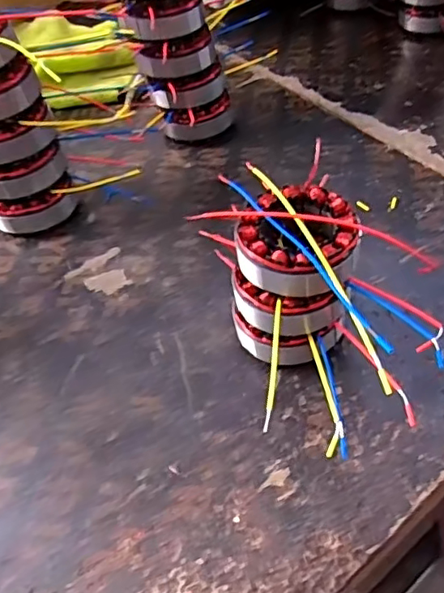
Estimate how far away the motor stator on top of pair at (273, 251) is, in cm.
41.0
